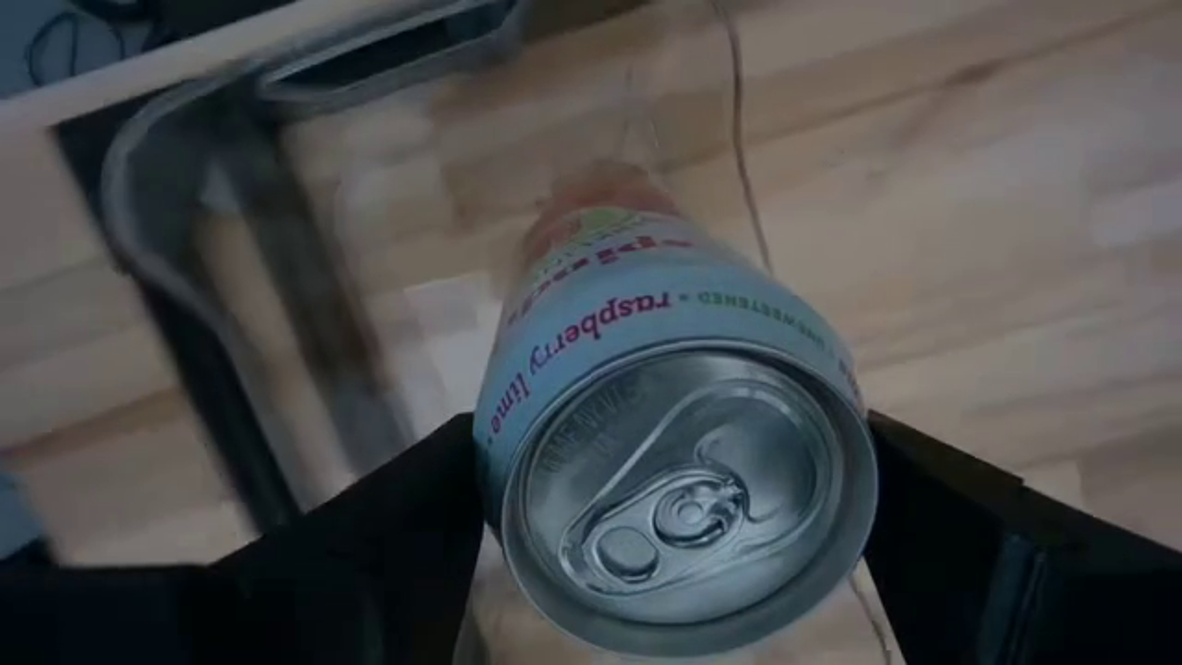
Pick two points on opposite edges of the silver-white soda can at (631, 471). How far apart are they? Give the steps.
Real size ≈ 6.0 cm
Opposite edges: (529, 597), (782, 286)
Size in the image = √((782 - 529)² + (597 - 286)²) = 401 px
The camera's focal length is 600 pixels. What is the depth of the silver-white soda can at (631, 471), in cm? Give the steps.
Depth = focal length · real size / size in the image = 600 · 6.0 / 401 = 9.0 cm
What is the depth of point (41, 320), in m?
0.277
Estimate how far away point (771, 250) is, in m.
0.268
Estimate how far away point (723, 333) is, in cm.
8.1
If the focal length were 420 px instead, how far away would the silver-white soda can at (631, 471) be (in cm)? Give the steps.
Depth = focal length · real size / size in the image = 420 · 6.0 / 401 = 6.3 cm
